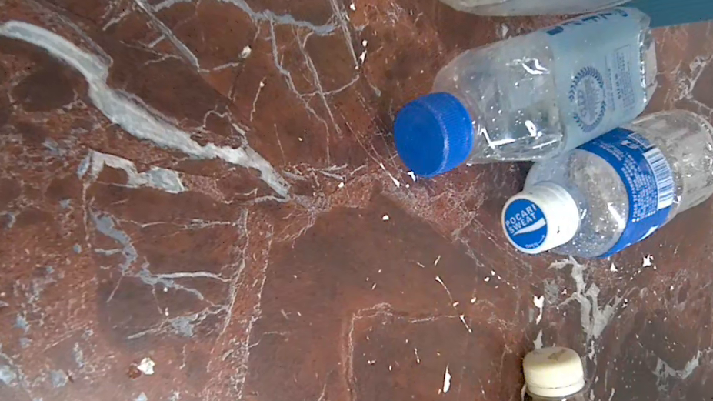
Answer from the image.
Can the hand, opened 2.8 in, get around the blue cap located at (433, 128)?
Yes.
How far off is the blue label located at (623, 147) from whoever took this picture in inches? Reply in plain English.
The z-distance from the camera to the blue label located at (623, 147) is 10.6 in.
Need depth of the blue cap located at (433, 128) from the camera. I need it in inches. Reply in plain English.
The camera is separated from the blue cap located at (433, 128) by 8.4 in.
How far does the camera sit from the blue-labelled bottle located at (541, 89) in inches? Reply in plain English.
The z-distance from the camera to the blue-labelled bottle located at (541, 89) is 8.9 in.
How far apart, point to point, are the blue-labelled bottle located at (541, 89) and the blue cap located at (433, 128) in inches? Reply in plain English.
The real-world distance between the blue-labelled bottle located at (541, 89) and the blue cap located at (433, 128) is approximately 2.1 in.
